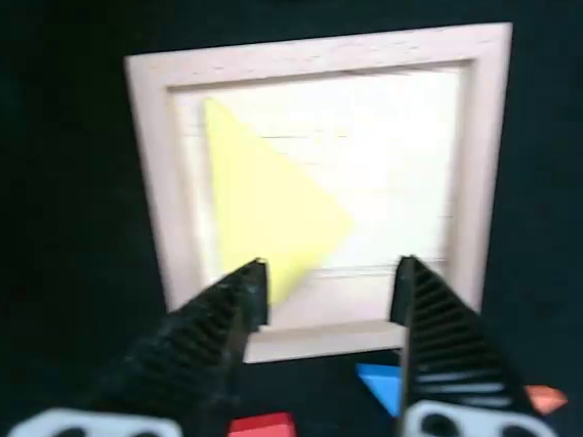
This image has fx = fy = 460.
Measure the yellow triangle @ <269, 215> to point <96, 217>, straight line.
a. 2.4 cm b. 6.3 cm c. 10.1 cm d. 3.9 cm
b. 6.3 cm
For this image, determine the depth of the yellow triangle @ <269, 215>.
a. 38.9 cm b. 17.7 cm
b. 17.7 cm
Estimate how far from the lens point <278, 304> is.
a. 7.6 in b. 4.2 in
a. 7.6 in
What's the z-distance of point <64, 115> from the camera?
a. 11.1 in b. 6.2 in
b. 6.2 in
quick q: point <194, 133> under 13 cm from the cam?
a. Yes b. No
b. No
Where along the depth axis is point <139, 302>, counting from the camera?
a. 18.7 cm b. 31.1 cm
a. 18.7 cm
